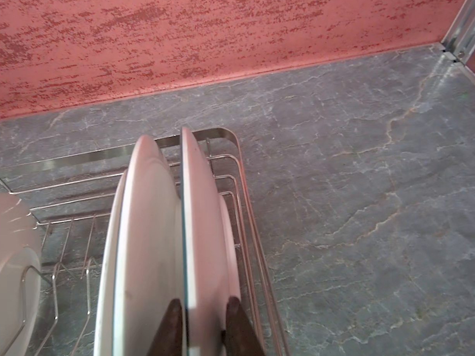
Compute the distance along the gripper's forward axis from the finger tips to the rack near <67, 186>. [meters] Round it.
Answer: ~0.29 m
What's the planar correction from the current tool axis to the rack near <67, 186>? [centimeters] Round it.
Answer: Left by 20 cm and down by 12 cm
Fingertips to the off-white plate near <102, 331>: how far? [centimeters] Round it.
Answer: ~4 cm
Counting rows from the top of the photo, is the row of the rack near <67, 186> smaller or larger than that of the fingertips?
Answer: Smaller
